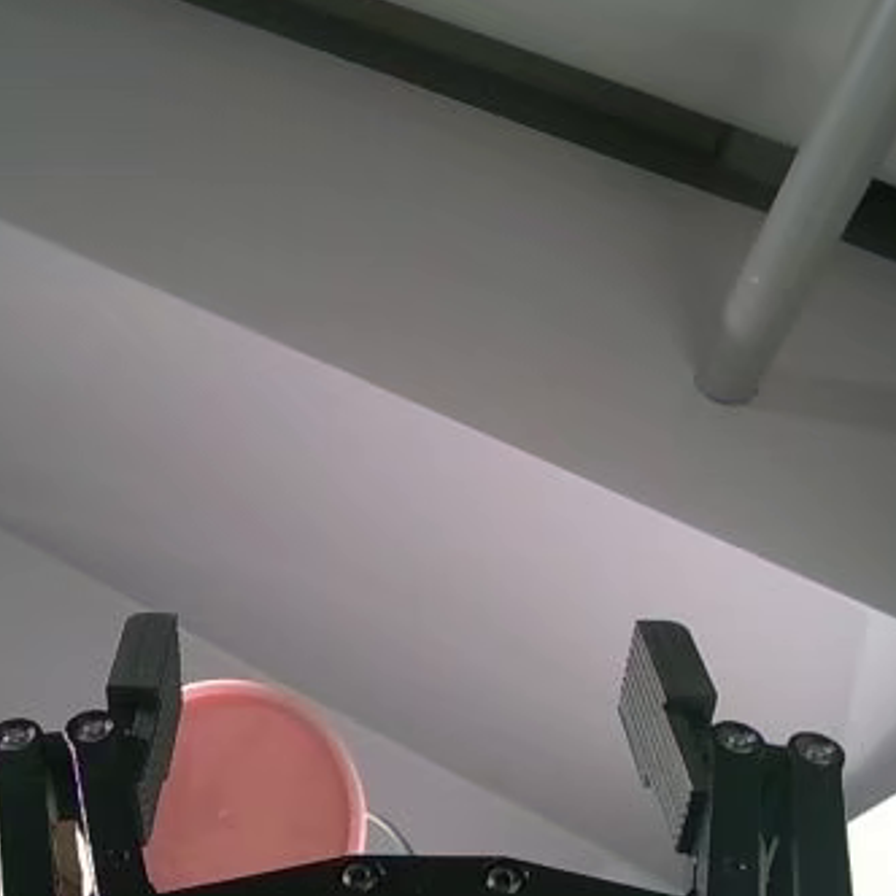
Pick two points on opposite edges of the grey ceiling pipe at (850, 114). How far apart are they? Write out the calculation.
Actual size ≈ 4.3 cm
Edges: (827, 101), (893, 137)
Size in pixels = √((893 - 827)² + (137 - 101)²) = 75 px
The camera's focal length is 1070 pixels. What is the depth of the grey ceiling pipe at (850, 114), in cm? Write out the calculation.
Depth = focal length × actual size / size in pixels = 1070 × 4.3 / 75 = 61.3 cm
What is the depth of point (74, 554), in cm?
124.8
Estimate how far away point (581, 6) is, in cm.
86.8
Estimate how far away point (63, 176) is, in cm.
86.5
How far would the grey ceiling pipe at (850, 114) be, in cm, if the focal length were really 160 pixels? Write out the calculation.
Depth = focal length × actual size / size in pixels = 160 × 4.3 / 75 = 9.2 cm
